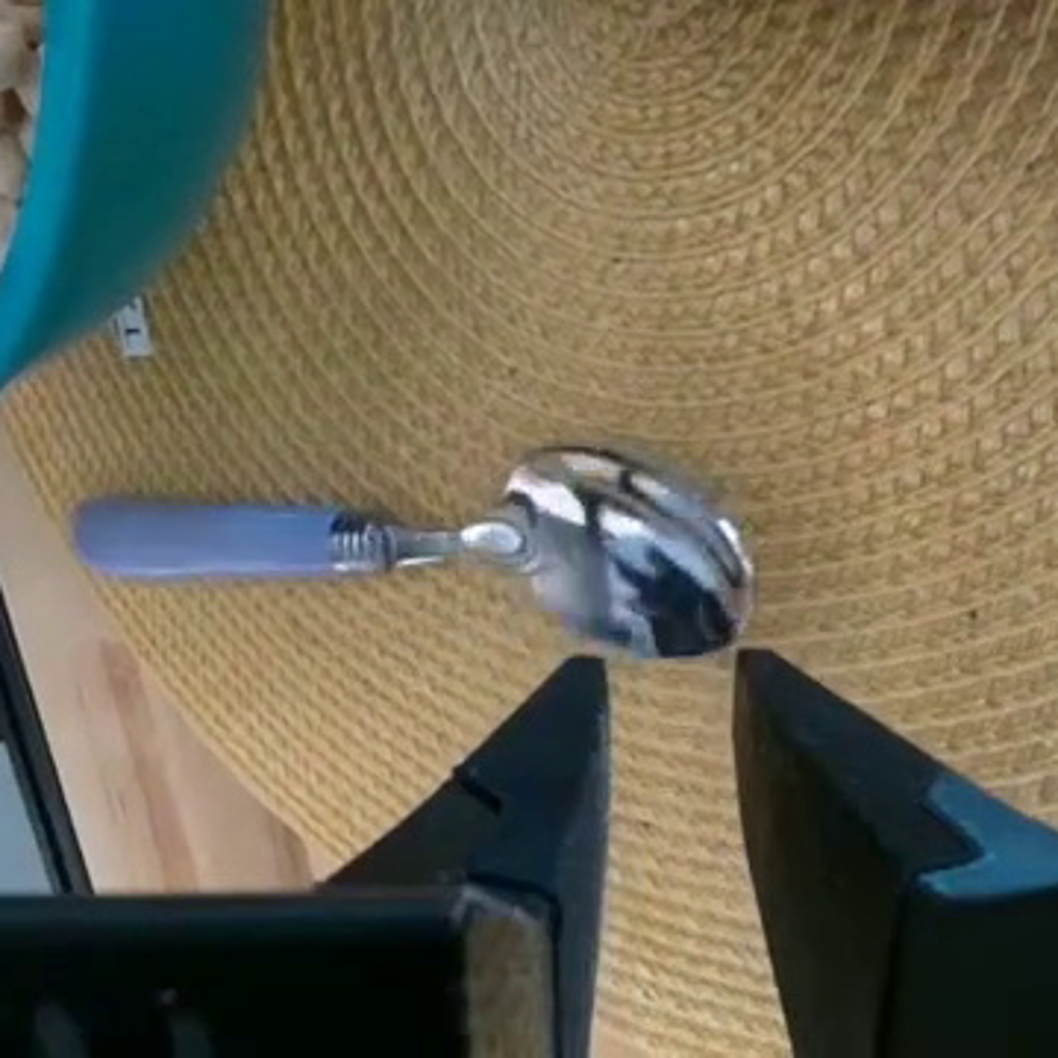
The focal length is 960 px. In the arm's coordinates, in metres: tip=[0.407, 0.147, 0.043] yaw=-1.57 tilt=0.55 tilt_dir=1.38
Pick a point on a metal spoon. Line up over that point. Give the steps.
Metal spoon: at (624, 548)
Where the gripper would land: (795, 597)
Gap right in the image ≈ -0.025 m
Gap up in the image ≈ 0.006 m
Image right, in the arm's axes = (cos(yaw), sin(yaw)) = (cos(-1.57), sin(-1.57)) = (0.001, -1.000)
Image up, in the arm's axes = (-sin(yaw), cos(yaw)) = (1.000, 0.001)
Move = gap right · image right + gap up · image up = -0.025 · (0.001, -1.000) + 0.006 · (1.000, 0.001) = (0.006, 0.025) m
New position = tip + move = (0.407, 0.147) + (0.006, 0.025) = (0.413, 0.172) m
Length of the move = √(0.006² + 0.025²) = 0.026 m
Lined up to begin with (within 0.02 m)? 0.026 ≥ 0.02, so no
